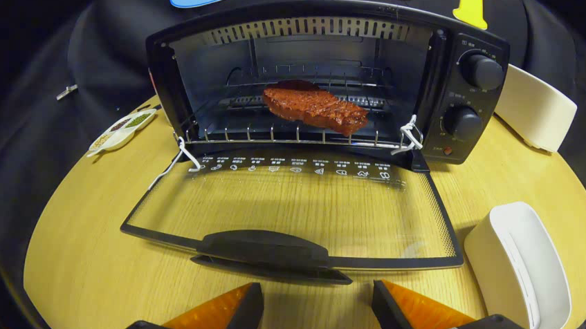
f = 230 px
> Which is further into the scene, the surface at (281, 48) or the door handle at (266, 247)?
The surface at (281, 48)
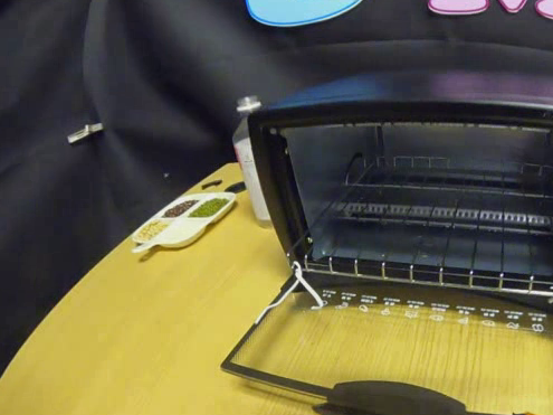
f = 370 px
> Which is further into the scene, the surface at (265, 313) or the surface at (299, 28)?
The surface at (299, 28)
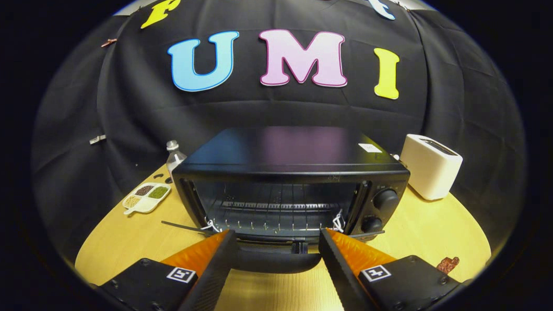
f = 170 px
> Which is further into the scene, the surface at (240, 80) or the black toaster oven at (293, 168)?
The surface at (240, 80)
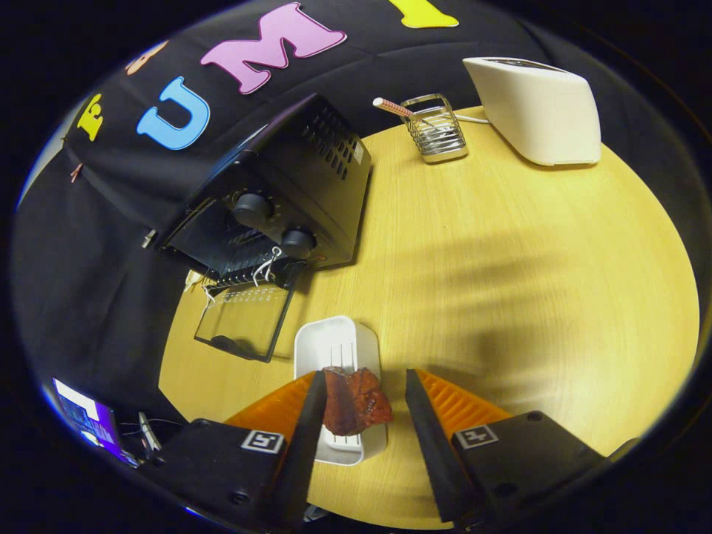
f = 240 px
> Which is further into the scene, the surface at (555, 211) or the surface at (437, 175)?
The surface at (437, 175)
